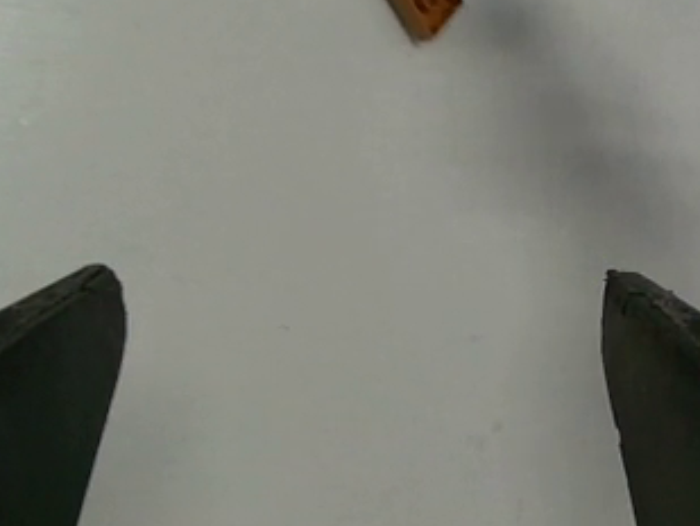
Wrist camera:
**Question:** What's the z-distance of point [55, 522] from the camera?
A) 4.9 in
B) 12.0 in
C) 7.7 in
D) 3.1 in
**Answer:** A

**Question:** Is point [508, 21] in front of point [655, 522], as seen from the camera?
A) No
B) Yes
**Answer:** A

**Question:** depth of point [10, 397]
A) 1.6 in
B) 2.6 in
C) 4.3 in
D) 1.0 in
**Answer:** C

